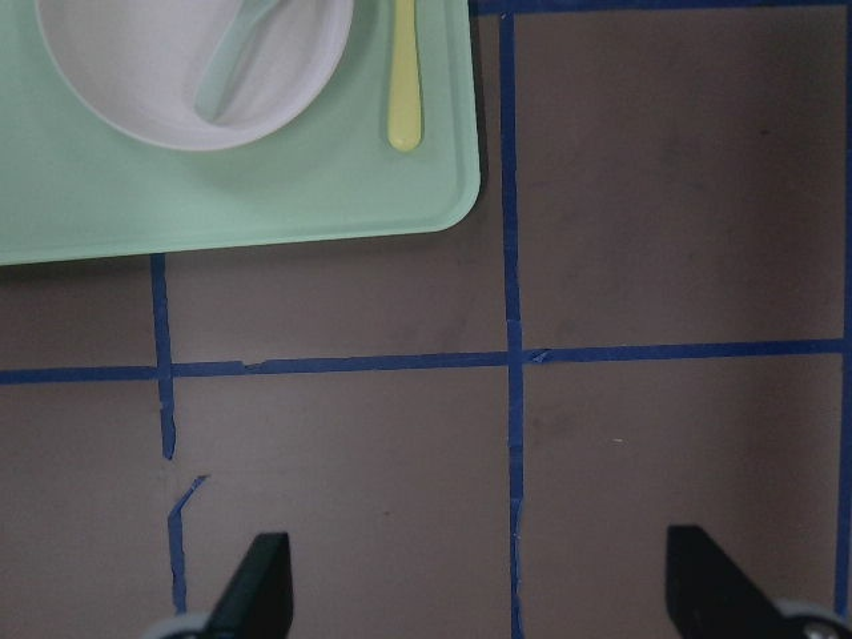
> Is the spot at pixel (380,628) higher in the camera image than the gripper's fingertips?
no
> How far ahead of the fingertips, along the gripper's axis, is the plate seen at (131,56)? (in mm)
263
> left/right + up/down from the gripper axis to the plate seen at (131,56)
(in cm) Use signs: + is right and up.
(-20.9, 20.5)
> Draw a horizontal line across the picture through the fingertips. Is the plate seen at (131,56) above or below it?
above
